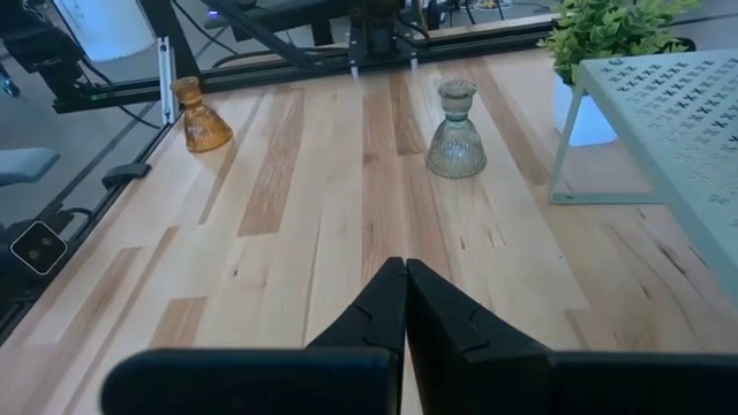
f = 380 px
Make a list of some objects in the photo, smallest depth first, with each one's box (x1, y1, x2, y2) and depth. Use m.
1. green metal rack: [549, 50, 738, 304], 0.217 m
2. green potted plant: [539, 0, 698, 146], 0.361 m
3. amber glass vase: [426, 80, 487, 179], 0.410 m
4. amber glass vase: [172, 77, 233, 153], 0.535 m

